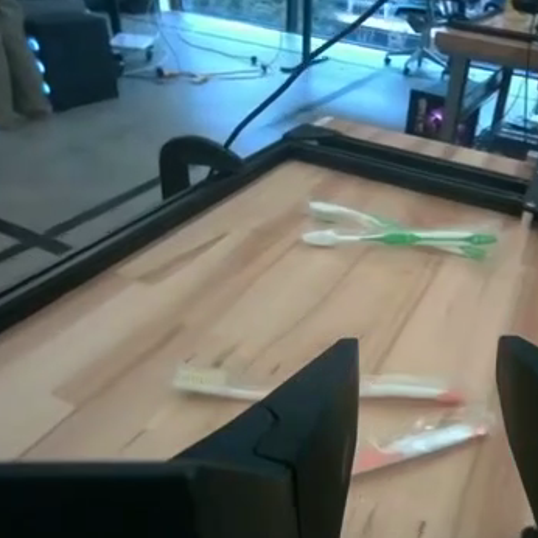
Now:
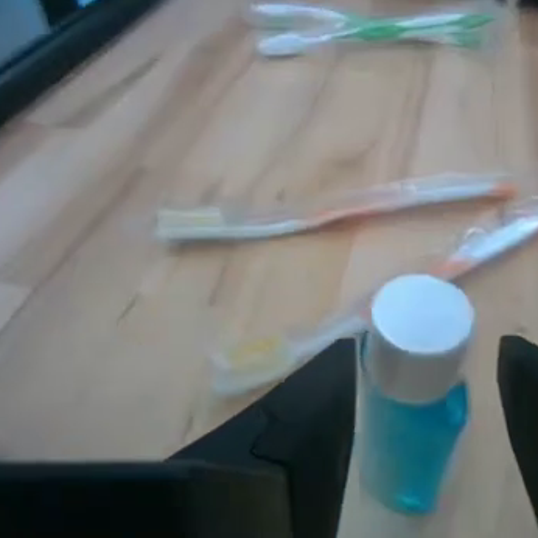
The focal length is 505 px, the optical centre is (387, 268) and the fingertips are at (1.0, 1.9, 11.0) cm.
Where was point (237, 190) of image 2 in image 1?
[246, 356]
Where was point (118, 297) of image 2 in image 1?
[130, 428]
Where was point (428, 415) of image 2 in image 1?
out of view
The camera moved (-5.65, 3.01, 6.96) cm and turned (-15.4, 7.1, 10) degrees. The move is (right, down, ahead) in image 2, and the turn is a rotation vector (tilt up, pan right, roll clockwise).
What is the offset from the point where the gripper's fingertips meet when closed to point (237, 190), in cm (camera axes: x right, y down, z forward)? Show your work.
In image 1: (246, 356)
Lens distortion: small
Without the rotation = (246, 356) rotated by (15.4, -7.1, -10) degrees = (185, 250)
Disparity in y = 250 - 190 = 60 px
Pixels from centre = 250 - 268 = -18 px
Depth = (focal length * move down - pixels from centre * move ahead) / disparity = (505 * 3.01 - (-18) * 6.96) / 60 = (1520.05 - (-125.28)) / 60 = 1645.33 / 60 = 27.4 cm
Right of the camera = (x - centre x) * depth / focal length = (237 - 387) * 27.4 / 505 = -8.1 cm
Down from the camera = (y - centre y) * depth / focal length = (190 - 268) * 27.4 / 505 = -4.2 cm
From the fingertips = (right, down, depth) - fingertips = (-8.1, -4.2, 27.4) - (1.0, 1.9, 11.0) = (-9.1, -6.1, 16.4) cm
Would closing now pinch that exact spot? no
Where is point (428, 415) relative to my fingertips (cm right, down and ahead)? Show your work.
In image 1: out of view, so can't triangulate
Depth by eye ~ 11.5 cm
Right of the camera = (x - centre x) * depth / focal length = (428 - 387) * 11.5 / 505 = 0.9 cm
Down from the camera = (y - centre y) * depth / focal length = (415 - 268) * 11.5 / 505 = 3.3 cm
From the fingertips = (right, down, depth) - fingertips = (0.9, 3.3, 11.5) - (1.0, 1.9, 11.0) = (-0.1, 1.4, 0.5) cm
Would closing now pinch that exact spot? maybe
